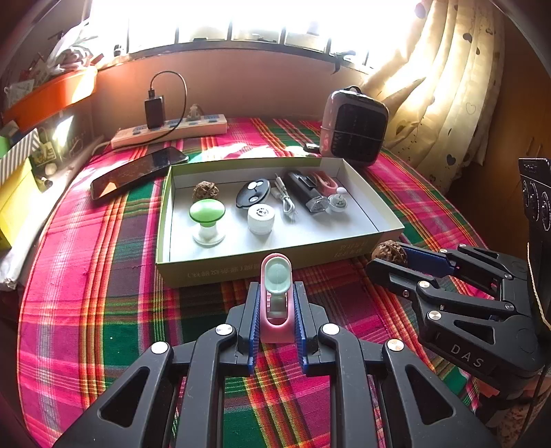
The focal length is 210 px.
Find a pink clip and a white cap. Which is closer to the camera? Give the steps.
Pink clip: at (276, 330), depth ≈ 9.9 cm
White cap: at (261, 215), depth ≈ 20.5 cm
Depths: 9.9 < 20.5
Closer to the camera: pink clip
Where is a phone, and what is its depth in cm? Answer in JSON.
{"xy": [152, 165], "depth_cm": 26.7}
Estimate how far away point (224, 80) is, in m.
0.430
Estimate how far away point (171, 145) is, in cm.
34.6
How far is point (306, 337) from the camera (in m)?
0.075
